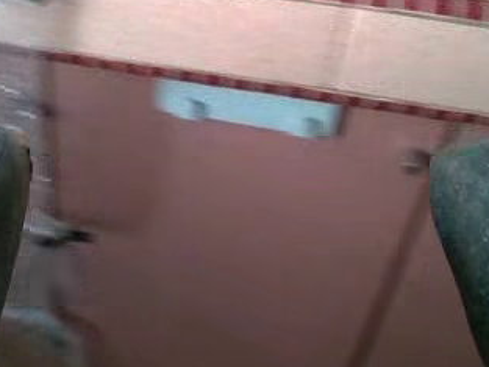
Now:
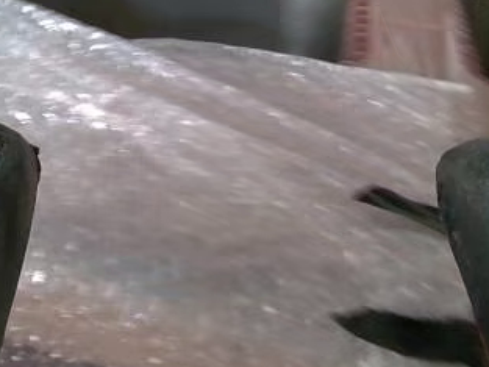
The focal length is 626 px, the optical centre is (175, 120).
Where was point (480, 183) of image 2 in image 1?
on the gripper
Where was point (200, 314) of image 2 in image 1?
out of view
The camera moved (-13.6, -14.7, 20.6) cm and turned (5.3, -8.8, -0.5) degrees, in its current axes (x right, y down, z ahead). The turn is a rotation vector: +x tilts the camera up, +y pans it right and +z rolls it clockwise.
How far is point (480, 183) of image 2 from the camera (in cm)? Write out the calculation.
In image 1: it moves with the camera, so can't triangulate
Depth ≈ 8.9 cm
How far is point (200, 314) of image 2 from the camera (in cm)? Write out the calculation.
In image 1: out of view, so can't triangulate
Depth ≈ 22.4 cm
